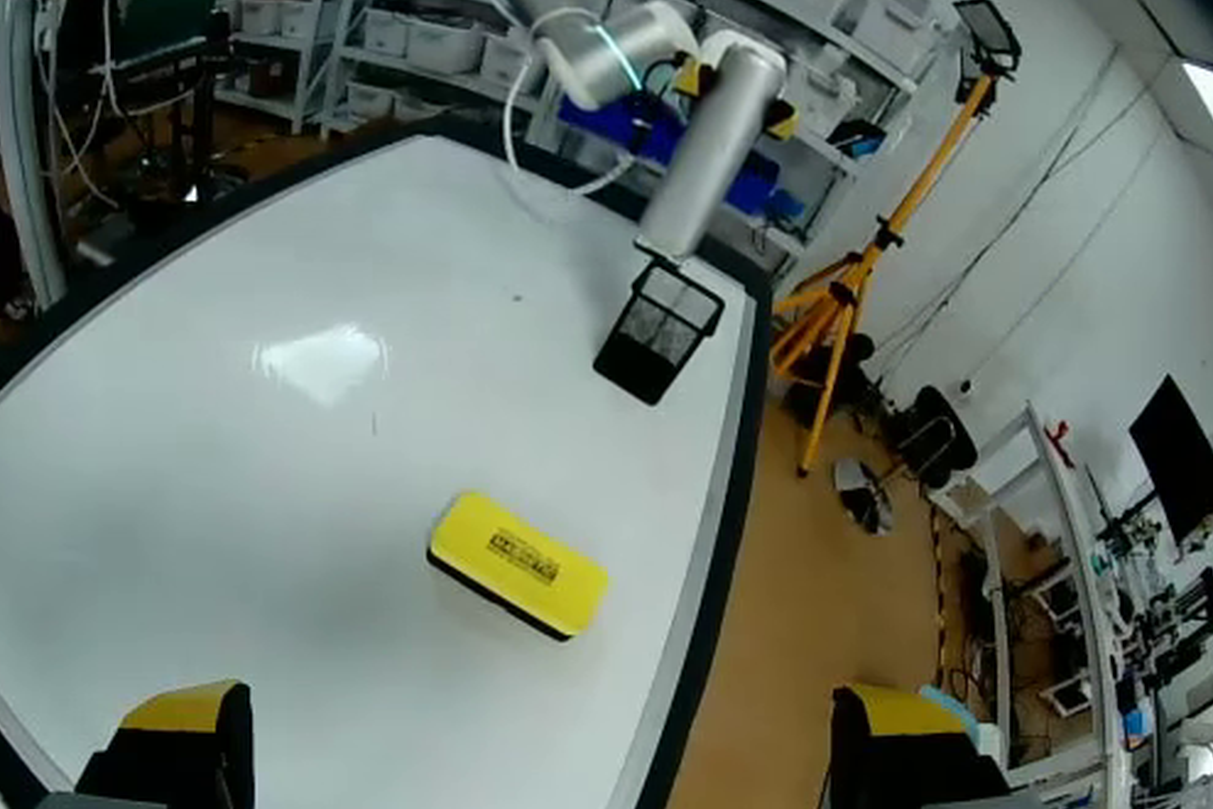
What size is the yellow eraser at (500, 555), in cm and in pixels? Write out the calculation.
Actual size ≈ 10.8 cm
Opposite edges: (442, 521), (594, 612)
Apparent size = √((594 - 442)² + (612 - 521)²) = 177 px
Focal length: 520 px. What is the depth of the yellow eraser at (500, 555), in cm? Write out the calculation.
Depth = focal length × actual size / apparent size = 520 × 10.8 / 177 = 31.7 cm
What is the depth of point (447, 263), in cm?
50.3
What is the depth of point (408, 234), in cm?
51.6
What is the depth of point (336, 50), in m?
1.794
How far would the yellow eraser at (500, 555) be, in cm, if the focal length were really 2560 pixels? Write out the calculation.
Depth = focal length × actual size / apparent size = 2560 × 10.8 / 177 = 156.2 cm
